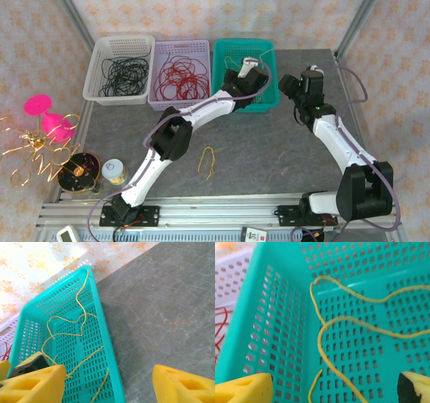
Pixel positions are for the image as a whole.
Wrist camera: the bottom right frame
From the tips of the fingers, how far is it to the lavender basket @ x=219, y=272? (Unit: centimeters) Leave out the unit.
30.7
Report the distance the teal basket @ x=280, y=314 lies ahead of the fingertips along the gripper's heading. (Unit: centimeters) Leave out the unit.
13.8
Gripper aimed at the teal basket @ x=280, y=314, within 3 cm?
No.
